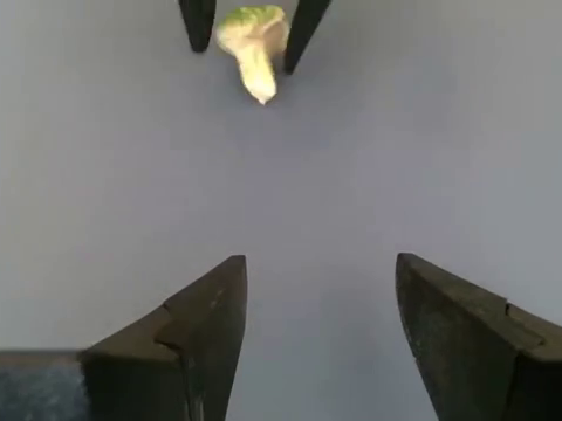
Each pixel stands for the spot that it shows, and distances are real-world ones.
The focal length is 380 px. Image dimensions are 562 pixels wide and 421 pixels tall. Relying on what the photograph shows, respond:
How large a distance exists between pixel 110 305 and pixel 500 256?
0.143 m

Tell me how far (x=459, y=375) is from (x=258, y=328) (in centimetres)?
7.3

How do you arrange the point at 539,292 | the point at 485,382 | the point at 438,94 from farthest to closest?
the point at 438,94
the point at 539,292
the point at 485,382

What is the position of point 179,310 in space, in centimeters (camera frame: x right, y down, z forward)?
(-1.9, 1.9, 7.3)

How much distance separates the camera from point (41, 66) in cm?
16.9

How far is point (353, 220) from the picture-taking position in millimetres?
145

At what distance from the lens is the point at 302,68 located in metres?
0.169

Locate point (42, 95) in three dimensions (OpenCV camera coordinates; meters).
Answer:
(-0.104, -0.050, 0.164)

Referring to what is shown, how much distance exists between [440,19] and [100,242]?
0.180 m

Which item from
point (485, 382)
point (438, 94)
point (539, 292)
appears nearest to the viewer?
point (485, 382)

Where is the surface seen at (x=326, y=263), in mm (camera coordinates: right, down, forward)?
(16, 19, 140)

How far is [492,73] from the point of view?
0.168 m

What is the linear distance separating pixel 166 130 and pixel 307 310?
3.63 inches

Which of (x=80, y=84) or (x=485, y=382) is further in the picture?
(x=80, y=84)

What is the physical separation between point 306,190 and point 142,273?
2.70 inches

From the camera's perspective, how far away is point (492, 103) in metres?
0.163

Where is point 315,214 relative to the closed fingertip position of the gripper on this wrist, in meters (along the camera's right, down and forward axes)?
(0.002, -0.016, 0.037)

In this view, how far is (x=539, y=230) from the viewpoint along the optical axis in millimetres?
144

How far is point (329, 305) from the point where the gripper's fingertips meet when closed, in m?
0.031

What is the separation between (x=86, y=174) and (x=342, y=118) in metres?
0.107

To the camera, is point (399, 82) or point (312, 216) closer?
point (312, 216)

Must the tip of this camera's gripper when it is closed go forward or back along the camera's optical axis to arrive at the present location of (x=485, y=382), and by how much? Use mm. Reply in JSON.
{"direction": "back", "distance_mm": 45}

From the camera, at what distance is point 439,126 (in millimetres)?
159

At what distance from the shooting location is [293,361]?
12.9 centimetres

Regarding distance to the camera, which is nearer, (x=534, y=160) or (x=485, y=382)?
(x=485, y=382)

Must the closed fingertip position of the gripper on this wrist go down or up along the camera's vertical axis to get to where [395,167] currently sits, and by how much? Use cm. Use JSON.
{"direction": "up", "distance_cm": 3.5}

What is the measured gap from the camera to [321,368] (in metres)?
0.128
